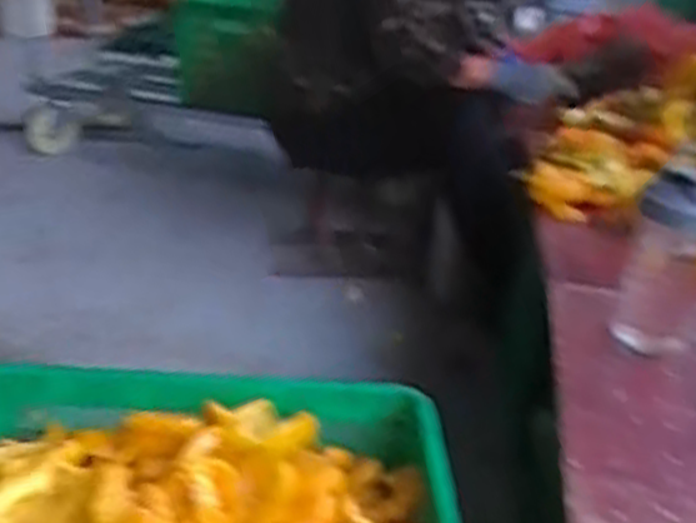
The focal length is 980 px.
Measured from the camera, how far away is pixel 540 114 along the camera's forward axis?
223.7 centimetres

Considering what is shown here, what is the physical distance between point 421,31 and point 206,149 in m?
1.07

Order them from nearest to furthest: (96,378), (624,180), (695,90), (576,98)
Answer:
(96,378)
(624,180)
(695,90)
(576,98)

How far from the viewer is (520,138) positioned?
2276 millimetres

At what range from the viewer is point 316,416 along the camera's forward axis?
1.14 meters

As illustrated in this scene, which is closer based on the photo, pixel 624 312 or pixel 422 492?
pixel 422 492

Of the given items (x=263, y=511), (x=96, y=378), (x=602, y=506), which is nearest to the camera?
(x=602, y=506)

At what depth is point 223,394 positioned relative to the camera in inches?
44.34

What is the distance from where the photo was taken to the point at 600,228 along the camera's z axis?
5.619ft

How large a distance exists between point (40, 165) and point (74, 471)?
1.98m

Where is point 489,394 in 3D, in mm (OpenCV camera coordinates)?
(234, 221, 1616)

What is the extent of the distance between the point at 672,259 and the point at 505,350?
507 mm

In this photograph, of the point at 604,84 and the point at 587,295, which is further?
the point at 604,84

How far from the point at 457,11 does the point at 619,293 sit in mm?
1377

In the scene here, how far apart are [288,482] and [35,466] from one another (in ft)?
0.86

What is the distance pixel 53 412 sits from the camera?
108.8 cm

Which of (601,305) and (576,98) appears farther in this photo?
(576,98)

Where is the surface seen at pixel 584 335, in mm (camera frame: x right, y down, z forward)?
(280, 88, 1153)

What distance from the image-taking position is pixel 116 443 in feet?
3.39

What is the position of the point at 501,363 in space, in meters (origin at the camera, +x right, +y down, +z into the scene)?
(0.252, 0.167, 1.600)

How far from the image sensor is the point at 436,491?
0.97 meters

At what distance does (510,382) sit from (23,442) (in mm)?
817

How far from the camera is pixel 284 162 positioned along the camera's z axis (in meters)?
2.58
